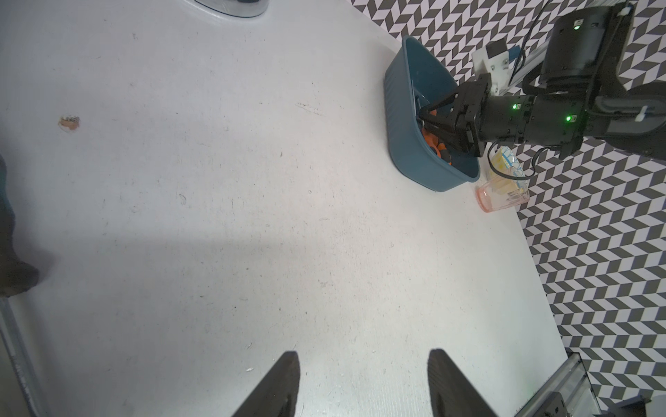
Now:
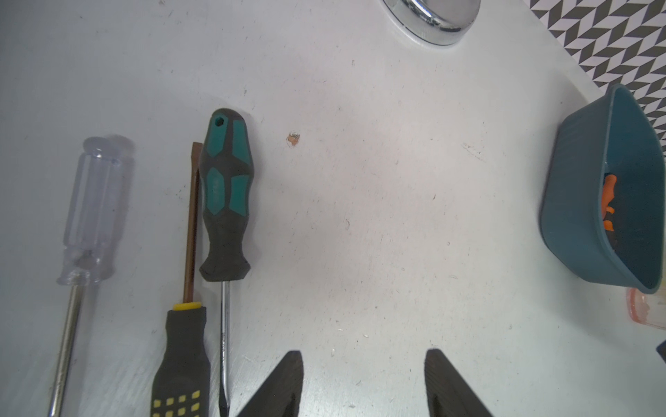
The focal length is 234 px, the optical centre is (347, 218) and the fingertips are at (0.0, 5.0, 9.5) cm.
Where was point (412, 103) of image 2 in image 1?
[228, 72]
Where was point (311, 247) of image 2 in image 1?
[139, 231]
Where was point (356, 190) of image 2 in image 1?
[183, 163]
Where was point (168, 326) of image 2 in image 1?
out of view
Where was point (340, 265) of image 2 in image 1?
[187, 240]
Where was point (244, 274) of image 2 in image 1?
[34, 282]
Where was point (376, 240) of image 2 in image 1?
[226, 206]
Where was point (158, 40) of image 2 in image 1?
out of view
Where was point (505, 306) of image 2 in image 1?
[382, 230]
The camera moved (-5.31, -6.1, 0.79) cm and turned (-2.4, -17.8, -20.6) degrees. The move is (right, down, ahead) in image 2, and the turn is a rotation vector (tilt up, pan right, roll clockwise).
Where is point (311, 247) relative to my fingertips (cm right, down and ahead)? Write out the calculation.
In image 1: (139, 231)
Lens distortion: small
Corrected for the turn = (139, 231) rotated by (2.4, 17.8, 20.6) degrees = (250, 171)
Parallax in y = 171 − 247 = -76 px
Pixels from centre = 171 − 218 = -47 px
Depth = (focal length × move down − pixels from centre × move ahead) / parallax = (234 × (-6.1) − (-47) × 0.79) / (-76) = (-1427.4 − (-37.13)) / (-76) = -1390.27 / (-76) = 18.3 cm
Right of the camera ≈ -2.8 cm
Down from the camera ≈ 2.1 cm
Offset = (right, down, depth) − fingertips = (-2.8, 2.1, 18.3) − (0.0, 5.0, 9.5) = (-2.8, -2.9, 8.8) cm
Is that point where the fingertips would close? no
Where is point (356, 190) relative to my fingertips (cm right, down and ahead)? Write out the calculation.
In image 1: (183, 163)
Lens distortion: small
Corrected for the turn = (183, 163) rotated by (2.4, 17.8, 20.6) degrees = (298, 125)
Parallax in y = 125 − 190 = -65 px
Pixels from centre = 125 − 218 = -93 px
Depth = (focal length × move down − pixels from centre × move ahead) / parallax = (234 × (-6.1) − (-93) × 0.79) / (-65) = (-1427.4 − (-73.47)) / (-65) = -1353.93 / (-65) = 20.8 cm
Right of the camera ≈ 0.8 cm
Down from the camera ≈ -2.3 cm
Offset = (right, down, depth) − fingertips = (0.8, -2.3, 20.8) − (0.0, 5.0, 9.5) = (0.8, -7.3, 11.3) cm
Is that point where the fingertips would close? no
